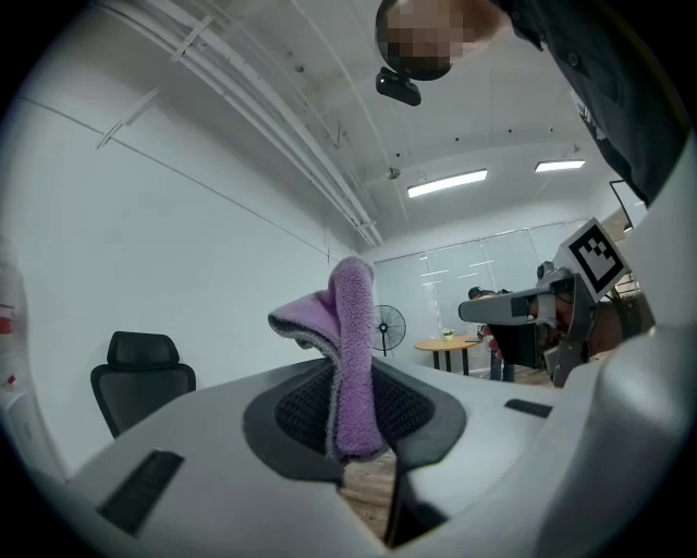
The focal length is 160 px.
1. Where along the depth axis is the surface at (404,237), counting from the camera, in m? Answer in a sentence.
The estimated depth of the surface at (404,237) from the camera is 3.108 metres.
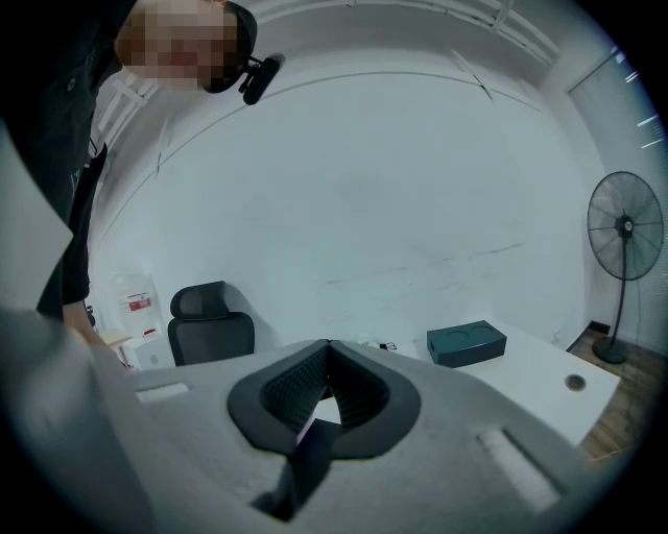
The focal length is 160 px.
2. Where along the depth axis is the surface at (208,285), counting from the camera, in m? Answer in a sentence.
The estimated depth of the surface at (208,285) from the camera is 0.634 metres.
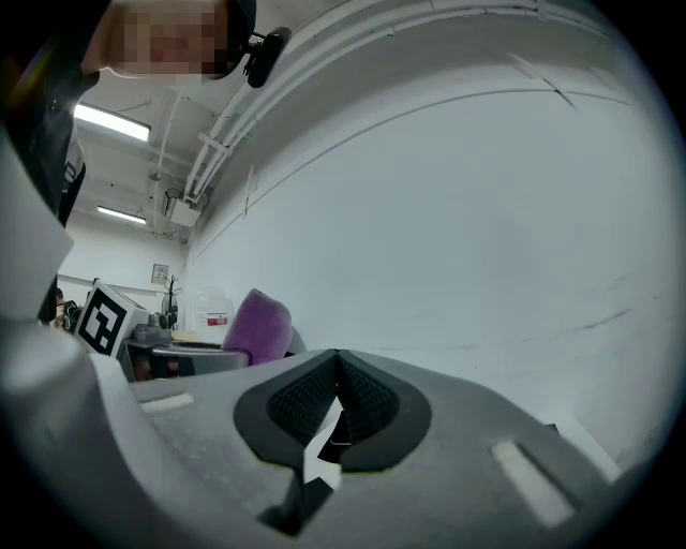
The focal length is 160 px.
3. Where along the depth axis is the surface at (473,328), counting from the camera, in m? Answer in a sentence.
The estimated depth of the surface at (473,328) from the camera is 0.392 metres.
